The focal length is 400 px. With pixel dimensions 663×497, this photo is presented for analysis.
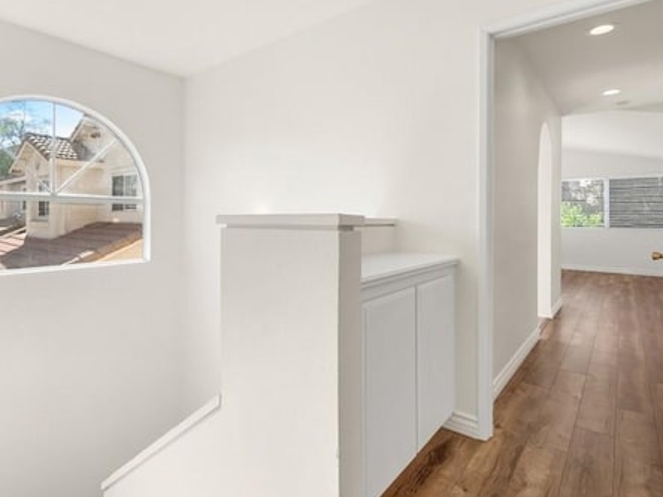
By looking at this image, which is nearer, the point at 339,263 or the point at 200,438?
the point at 339,263

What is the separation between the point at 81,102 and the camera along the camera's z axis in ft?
9.82

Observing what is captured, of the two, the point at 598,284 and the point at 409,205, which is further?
the point at 598,284

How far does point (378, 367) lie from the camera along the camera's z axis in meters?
1.42

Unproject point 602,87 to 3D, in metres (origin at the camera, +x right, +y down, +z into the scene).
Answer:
(2.59, -1.58, 4.14)

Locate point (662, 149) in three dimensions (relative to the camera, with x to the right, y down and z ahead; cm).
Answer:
(533, -164, 714)

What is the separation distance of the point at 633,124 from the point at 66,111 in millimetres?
7154

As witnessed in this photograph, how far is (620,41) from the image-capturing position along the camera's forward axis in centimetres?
301

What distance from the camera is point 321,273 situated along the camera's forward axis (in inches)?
38.5

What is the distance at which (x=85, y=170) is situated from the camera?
10.7 ft

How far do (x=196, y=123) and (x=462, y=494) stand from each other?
3435 mm

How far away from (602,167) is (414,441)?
27.4 ft

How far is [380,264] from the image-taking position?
1.68m

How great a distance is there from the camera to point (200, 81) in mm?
3591

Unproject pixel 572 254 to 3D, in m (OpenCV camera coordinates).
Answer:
(4.66, 0.08, 8.52)

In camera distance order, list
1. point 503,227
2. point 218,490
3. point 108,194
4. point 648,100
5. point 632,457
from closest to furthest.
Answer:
point 218,490, point 632,457, point 503,227, point 108,194, point 648,100

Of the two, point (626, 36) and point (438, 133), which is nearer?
point (438, 133)

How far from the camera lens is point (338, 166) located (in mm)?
2738

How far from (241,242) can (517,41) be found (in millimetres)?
2800

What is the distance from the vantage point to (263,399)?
1.10 m

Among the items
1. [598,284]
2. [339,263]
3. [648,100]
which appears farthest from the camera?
[598,284]

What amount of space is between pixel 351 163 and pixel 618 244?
24.4 ft

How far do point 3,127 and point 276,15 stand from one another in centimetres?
221
